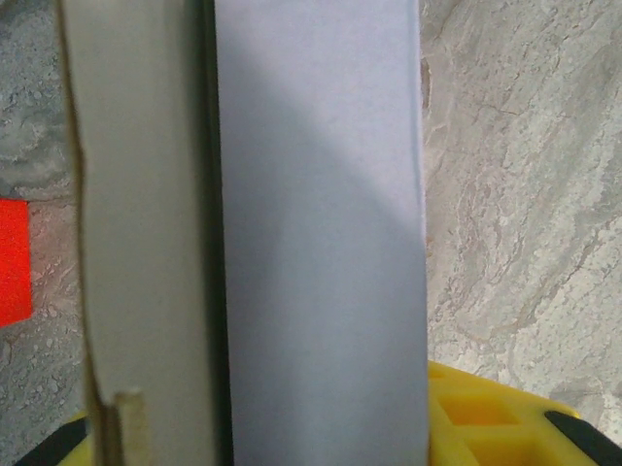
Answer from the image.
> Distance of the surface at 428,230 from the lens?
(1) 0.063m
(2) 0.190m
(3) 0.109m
(2) 0.190m
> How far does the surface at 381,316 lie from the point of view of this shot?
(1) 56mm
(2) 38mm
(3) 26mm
(1) 56mm
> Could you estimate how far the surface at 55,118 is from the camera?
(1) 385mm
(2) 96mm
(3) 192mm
(3) 192mm
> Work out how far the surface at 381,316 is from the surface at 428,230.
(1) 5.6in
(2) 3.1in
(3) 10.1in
(1) 5.6in
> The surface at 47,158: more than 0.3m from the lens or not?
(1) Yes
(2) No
(2) No
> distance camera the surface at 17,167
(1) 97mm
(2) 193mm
(2) 193mm
